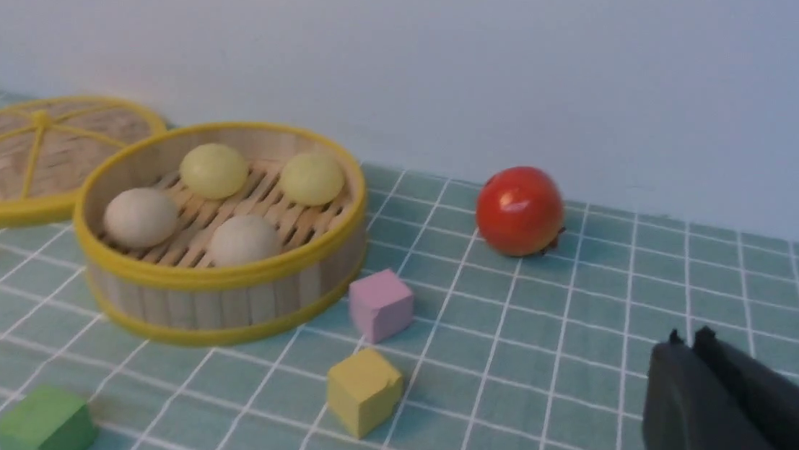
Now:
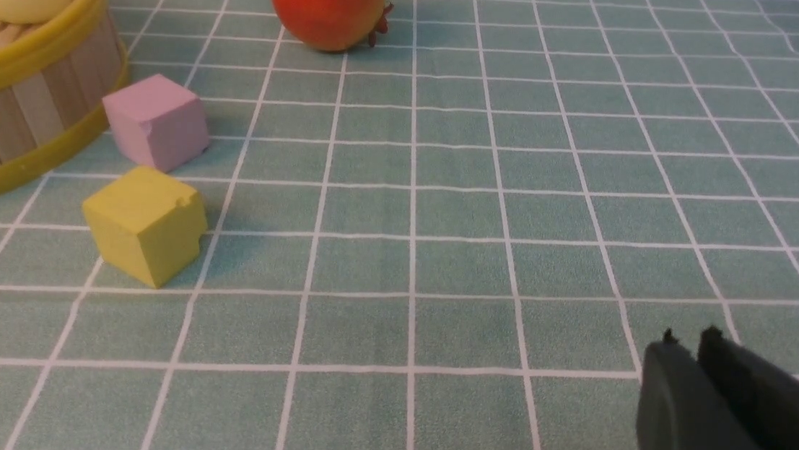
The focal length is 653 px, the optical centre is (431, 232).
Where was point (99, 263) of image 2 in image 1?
[324, 408]
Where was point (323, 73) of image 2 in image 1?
[501, 273]
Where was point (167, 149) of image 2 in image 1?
[382, 327]
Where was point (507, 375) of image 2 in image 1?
out of view
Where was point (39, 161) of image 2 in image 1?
[298, 317]
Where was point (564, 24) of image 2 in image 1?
[709, 260]
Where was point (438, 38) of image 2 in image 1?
[597, 254]
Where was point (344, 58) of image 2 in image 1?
[519, 262]
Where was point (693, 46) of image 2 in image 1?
out of view
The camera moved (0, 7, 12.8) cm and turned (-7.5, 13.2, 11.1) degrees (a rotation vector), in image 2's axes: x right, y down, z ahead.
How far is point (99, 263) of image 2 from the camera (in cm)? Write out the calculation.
Match in image 1: (324, 408)
Lens distortion: small
With the camera's turn undone = (324, 408) rotated by (7.5, -13.2, -11.1) degrees = (197, 359)
Disparity in x = 197 − 99 = 98 px
Pixels from centre = 197 − 431 = -234 px
Depth = (focal length × move right − pixels from centre × move ahead) / disparity = (653 × 0 − (-234) × 12.8) / 98 = (0 − (-2995.2)) / 98 = 2995.2 / 98 = 30.6 cm
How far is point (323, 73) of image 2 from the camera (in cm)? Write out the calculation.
Match in image 1: (501, 273)
Lens distortion: small
With the camera's turn undone = (501, 273) rotated by (7.5, -13.2, -11.1) degrees = (349, 188)
Disparity in y = 188 − 73 = 115 px
Pixels from centre = 188 − 232 = -44 px
Depth = (focal length × move down − pixels from centre × move ahead) / disparity = (653 × 7 − (-44) × 12.8) / 115 = (4571 − (-563.2)) / 115 = 5134.2 / 115 = 44.6 cm
